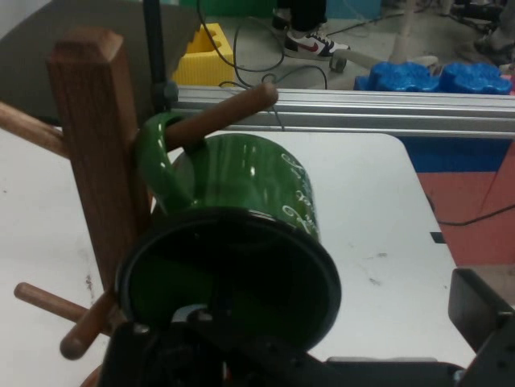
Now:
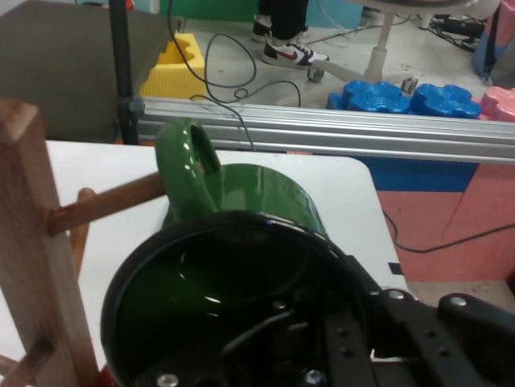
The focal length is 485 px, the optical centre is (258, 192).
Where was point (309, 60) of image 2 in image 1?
[330, 51]
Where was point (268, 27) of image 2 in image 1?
[287, 20]
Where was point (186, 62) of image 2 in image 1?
[216, 49]
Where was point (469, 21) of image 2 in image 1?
[490, 5]
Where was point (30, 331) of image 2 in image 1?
[111, 268]
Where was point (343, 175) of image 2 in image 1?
[378, 150]
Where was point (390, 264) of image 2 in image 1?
[432, 234]
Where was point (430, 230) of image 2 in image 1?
[463, 211]
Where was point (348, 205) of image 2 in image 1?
[385, 178]
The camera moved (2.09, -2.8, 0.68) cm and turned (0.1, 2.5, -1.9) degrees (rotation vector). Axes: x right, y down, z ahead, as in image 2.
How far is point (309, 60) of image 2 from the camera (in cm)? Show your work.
Same point in image 1: (330, 51)
Lens distortion: small
Without the rotation = (330, 51) rotated by (-0.1, -2.5, 1.9) degrees = (313, 55)
Parallax in y = 55 - 60 = -5 px, too small to triangulate
Depth by eye ≈ 234.4 cm
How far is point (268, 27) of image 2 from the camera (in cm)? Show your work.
Same point in image 1: (287, 20)
Lens distortion: small
Without the rotation = (287, 20) rotated by (-0.1, -2.5, 1.9) degrees = (271, 22)
Parallax in y = 22 - 27 = -5 px, too small to triangulate
Depth by eye ≈ 261.4 cm
